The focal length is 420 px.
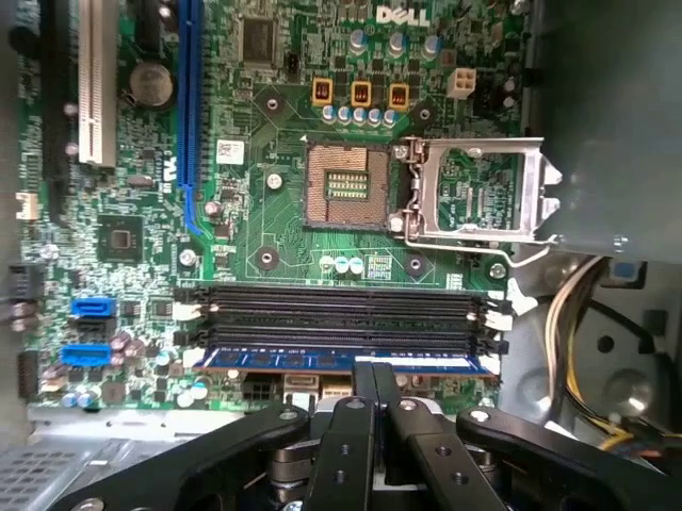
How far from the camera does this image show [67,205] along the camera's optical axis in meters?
0.203

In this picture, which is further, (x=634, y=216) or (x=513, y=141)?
(x=513, y=141)

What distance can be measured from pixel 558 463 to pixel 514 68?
18.8 centimetres

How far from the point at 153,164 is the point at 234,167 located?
0.039 m

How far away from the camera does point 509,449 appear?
9.9 cm

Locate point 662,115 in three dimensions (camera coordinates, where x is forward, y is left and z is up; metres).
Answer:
(0.135, -0.104, 0.047)

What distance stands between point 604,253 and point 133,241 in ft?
0.686

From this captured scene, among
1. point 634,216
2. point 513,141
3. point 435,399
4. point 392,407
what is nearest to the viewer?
point 392,407

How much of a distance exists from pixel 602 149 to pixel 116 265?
22.3 centimetres

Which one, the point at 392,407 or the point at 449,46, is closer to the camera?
the point at 392,407

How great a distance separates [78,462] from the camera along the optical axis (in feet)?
0.662

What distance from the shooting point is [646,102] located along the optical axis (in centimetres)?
14.2

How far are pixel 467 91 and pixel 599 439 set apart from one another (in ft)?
0.616

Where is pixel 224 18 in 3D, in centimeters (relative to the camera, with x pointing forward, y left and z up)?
(20.0, 5.6, 11.6)

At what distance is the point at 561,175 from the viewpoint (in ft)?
0.612

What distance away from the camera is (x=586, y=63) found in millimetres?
176

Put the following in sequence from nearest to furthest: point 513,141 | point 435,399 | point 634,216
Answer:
point 634,216
point 513,141
point 435,399

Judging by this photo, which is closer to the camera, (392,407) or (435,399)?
(392,407)

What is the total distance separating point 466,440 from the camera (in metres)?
0.107

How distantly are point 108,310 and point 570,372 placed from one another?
24.1 centimetres

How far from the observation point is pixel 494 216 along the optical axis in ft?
0.706

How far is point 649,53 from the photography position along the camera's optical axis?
142mm

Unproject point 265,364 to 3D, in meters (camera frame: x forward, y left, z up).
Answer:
(0.193, 0.035, -0.048)
